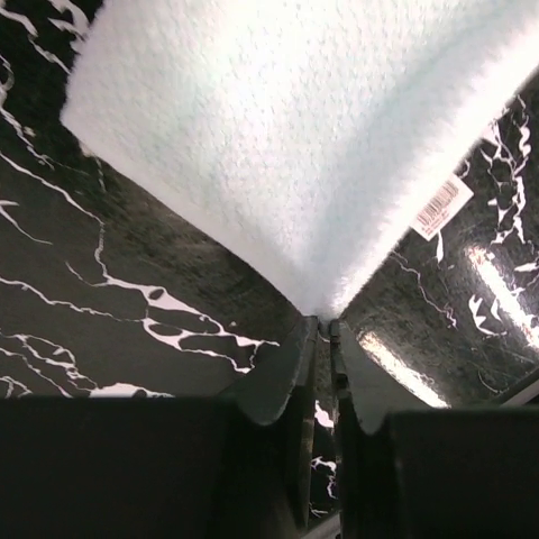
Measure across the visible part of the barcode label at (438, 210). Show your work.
Real size ~ 3.0 cm
Endpoints: (419, 234), (463, 183)
Size in pixels = sqrt((463 - 419)**2 + (234 - 183)**2) = 67 px
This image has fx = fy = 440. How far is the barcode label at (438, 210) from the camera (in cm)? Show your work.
Distance from the camera = focal length * real size / size in pixels = 440 * 3.0 / 67 = 19.7 cm
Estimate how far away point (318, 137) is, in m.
0.155
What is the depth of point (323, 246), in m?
0.165
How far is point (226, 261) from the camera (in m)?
0.192
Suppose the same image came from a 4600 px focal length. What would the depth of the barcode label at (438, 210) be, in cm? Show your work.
Distance from the camera = focal length * real size / size in pixels = 4600 * 3.0 / 67 = 206.0 cm
